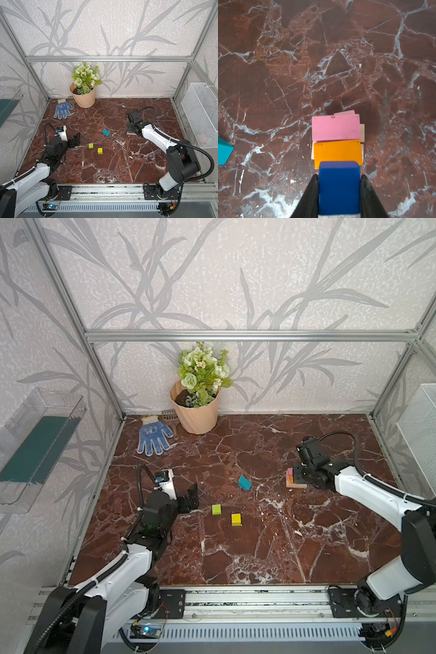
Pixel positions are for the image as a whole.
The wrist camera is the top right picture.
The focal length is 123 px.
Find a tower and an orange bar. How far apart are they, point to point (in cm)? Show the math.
Tower: pixel (336, 128), depth ~ 15.3 cm
Orange bar: pixel (338, 152), depth ~ 15.0 cm
Gap across the image ~ 2.7 cm
Depth gap = 15.3 - 15.0 = 0.3 cm
Distance = sqrt(gap across the image**2 + depth gap**2) = sqrt(2.7**2 + 0.3**2) = 2.7 cm
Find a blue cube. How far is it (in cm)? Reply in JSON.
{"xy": [339, 186], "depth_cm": 8.8}
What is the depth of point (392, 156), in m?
0.190
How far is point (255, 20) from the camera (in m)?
0.228
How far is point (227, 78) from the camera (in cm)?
21.4
